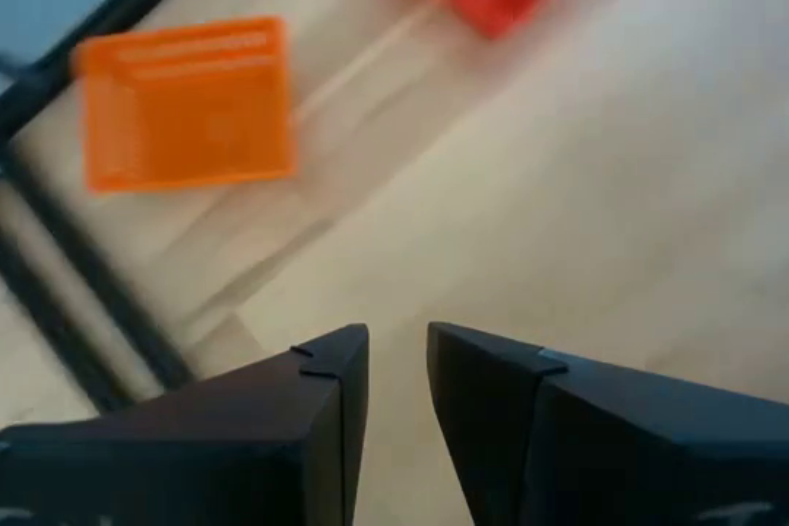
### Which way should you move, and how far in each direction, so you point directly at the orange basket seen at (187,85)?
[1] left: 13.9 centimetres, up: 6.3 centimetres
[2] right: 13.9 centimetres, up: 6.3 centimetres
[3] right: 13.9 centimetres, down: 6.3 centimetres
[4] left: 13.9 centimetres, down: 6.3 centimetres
1

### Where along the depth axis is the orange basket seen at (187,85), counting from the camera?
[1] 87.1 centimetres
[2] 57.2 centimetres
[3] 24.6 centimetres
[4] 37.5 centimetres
4

